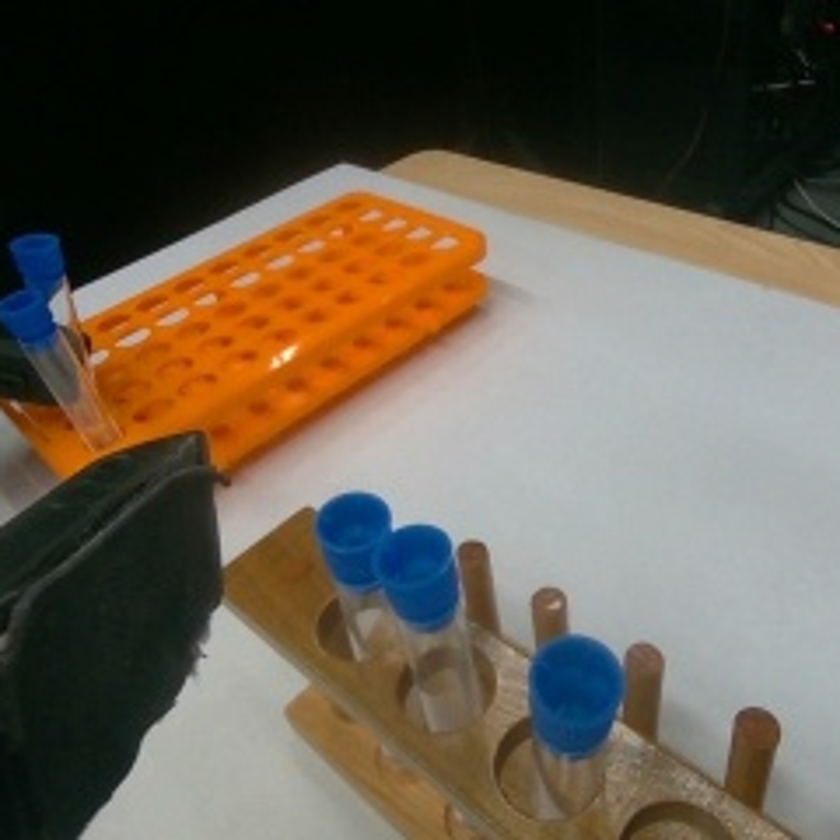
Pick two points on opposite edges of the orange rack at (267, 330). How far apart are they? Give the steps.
Real size ≈ 23.8 cm
Edge pixels: (39, 450), (481, 238)
Size in pixels = sqrt((481 - 39)^2 + (450 - 238)^2) = 490 px
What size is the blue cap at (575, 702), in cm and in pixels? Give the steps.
Real size ≈ 2.0 cm
Edge pixels: (575, 635), (575, 757)
Size in pixels = 757 - 635 = 122 px
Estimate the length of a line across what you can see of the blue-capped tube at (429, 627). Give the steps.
Real size ≈ 1.4 cm
Edge pixels: (399, 634), (464, 621)
Size in pixels = sqrt((464 - 399)^2 + (634 - 621)^2) = 66 px
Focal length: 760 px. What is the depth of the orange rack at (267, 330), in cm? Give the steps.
Depth = focal length * real size / size in pixels = 760 * 23.8 / 490 = 36.9 cm
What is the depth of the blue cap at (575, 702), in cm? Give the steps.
Depth = focal length * real size / size in pixels = 760 * 2.0 / 122 = 12.5 cm
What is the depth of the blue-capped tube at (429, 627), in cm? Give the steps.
Depth = focal length * real size / size in pixels = 760 * 1.4 / 66 = 16.1 cm
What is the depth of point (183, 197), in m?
1.17
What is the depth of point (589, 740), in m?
0.13
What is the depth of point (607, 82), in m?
1.53
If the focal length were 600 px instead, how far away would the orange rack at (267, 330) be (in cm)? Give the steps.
Depth = focal length * real size / size in pixels = 600 * 23.8 / 490 = 29.1 cm
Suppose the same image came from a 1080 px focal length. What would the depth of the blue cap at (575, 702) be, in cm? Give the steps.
Depth = focal length * real size / size in pixels = 1080 * 2.0 / 122 = 17.7 cm
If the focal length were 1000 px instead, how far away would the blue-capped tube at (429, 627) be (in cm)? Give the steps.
Depth = focal length * real size / size in pixels = 1000 * 1.4 / 66 = 21.2 cm
